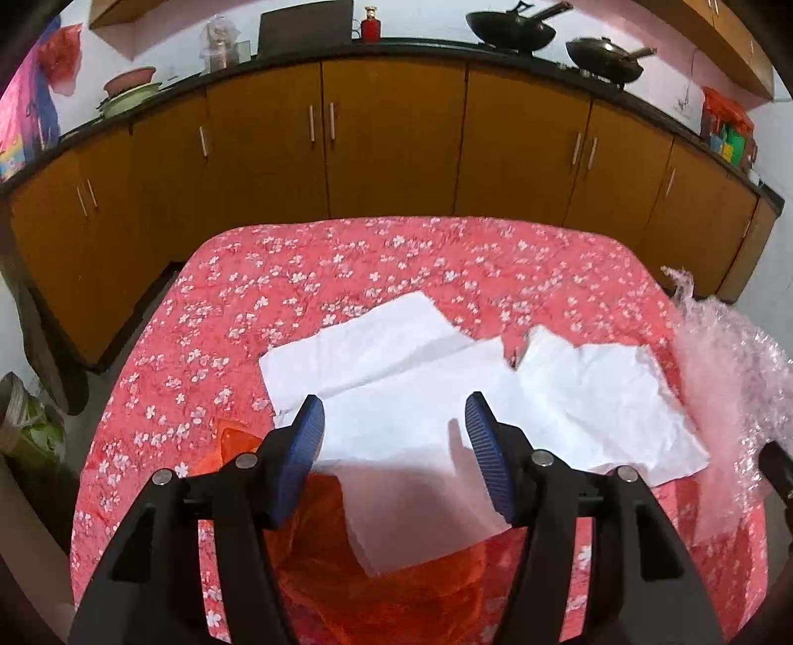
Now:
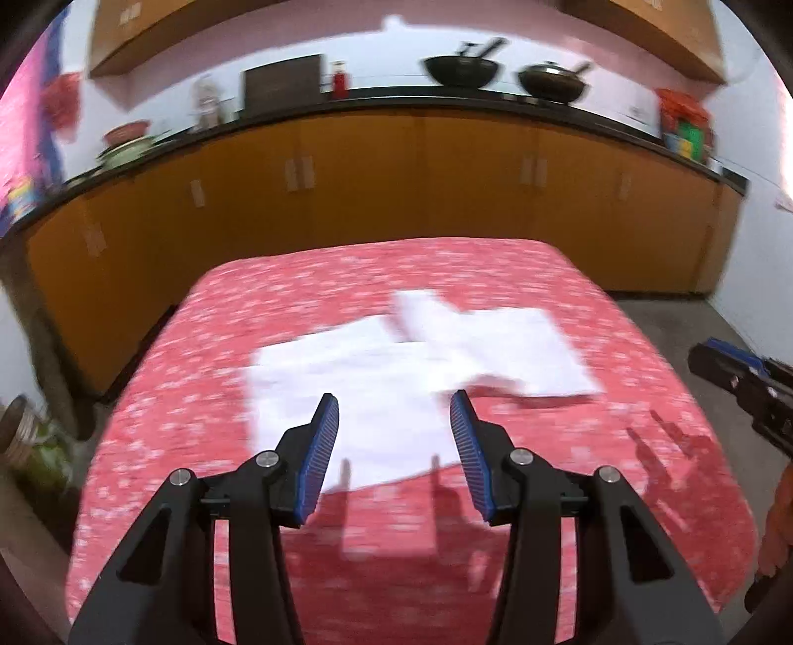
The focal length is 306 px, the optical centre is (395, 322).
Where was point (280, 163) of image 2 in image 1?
[298, 110]
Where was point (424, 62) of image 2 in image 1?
[473, 17]
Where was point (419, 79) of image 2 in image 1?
[463, 34]
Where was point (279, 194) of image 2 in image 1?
[296, 144]
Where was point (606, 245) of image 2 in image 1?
[642, 238]
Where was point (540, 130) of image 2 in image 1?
[594, 108]
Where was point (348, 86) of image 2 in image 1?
[380, 33]
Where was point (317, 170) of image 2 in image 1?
[342, 120]
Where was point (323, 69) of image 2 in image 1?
[351, 13]
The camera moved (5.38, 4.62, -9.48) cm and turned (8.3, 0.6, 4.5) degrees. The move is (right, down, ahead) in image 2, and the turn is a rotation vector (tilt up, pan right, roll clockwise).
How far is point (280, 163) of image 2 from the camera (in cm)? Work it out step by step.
Match in image 1: (298, 110)
Lens distortion: too large to triangulate
Depth ≈ 83.2 cm
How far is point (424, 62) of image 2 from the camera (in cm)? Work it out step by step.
Match in image 1: (473, 17)
Lens distortion: too large to triangulate
Depth ≈ 83.1 cm
